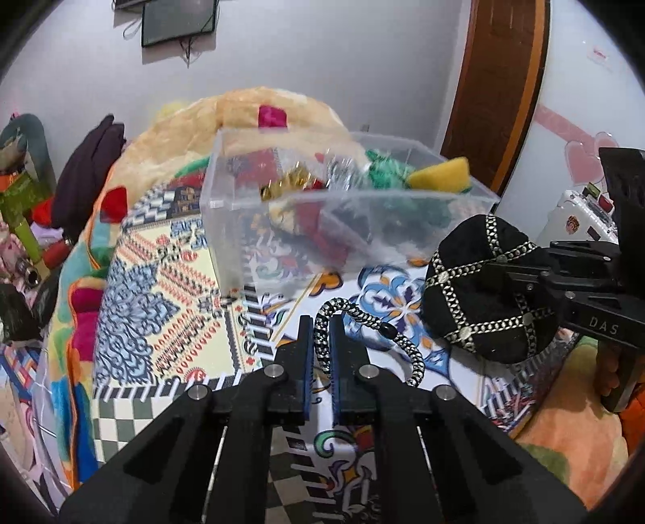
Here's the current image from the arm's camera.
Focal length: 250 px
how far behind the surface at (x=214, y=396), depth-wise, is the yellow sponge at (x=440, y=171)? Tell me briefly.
Estimated 0.11 m.
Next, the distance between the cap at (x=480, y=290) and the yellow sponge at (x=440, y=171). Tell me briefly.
0.10 m or so.
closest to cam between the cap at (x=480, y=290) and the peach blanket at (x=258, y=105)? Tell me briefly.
The cap, I think.
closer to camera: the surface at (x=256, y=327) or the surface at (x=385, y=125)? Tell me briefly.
Looks like the surface at (x=256, y=327).
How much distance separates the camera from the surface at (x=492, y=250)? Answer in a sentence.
The depth is 0.14 m.
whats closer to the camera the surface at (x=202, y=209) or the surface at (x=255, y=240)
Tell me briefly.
The surface at (x=202, y=209).
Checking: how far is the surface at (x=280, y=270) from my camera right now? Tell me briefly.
0.18 m, roughly.
